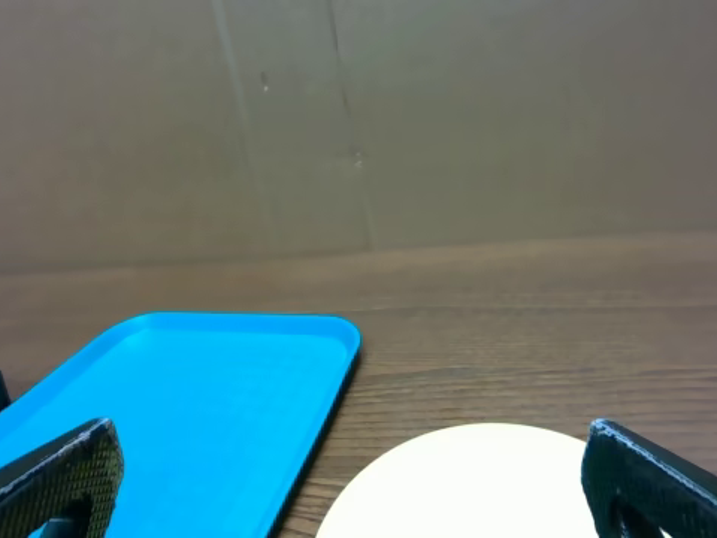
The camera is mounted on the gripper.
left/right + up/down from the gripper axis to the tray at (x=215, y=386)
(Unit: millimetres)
In the gripper's frame, pointing the fingers straight at the tray at (x=215, y=386) calls for a shift of 120 mm left and 202 mm down.
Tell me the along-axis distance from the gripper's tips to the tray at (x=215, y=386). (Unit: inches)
The along-axis distance from the fingertips to the tray at (x=215, y=386) works out to 11 in.
